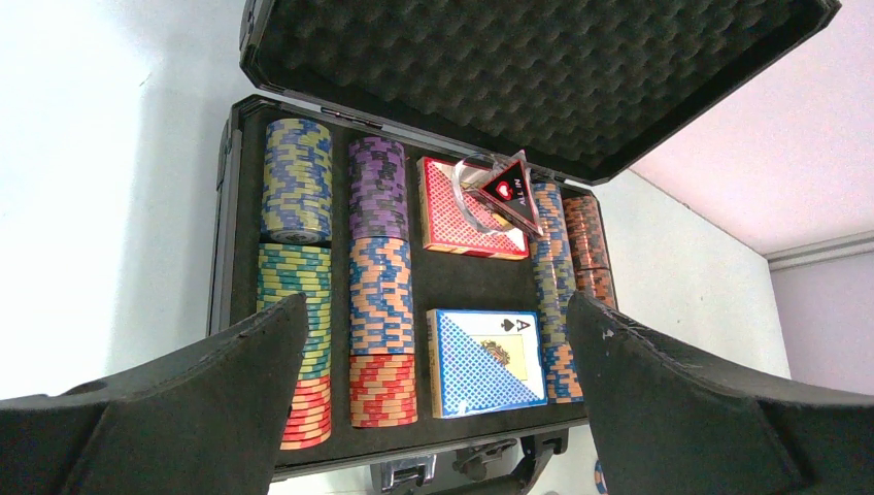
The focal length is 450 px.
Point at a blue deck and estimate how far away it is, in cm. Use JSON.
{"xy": [484, 361], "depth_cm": 28.8}
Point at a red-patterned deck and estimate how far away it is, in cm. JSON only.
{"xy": [465, 211], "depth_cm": 31.2}
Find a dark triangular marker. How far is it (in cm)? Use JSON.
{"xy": [510, 191], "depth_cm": 32.6}
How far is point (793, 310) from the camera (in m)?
0.785
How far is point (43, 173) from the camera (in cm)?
23.0
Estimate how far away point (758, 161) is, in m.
0.563
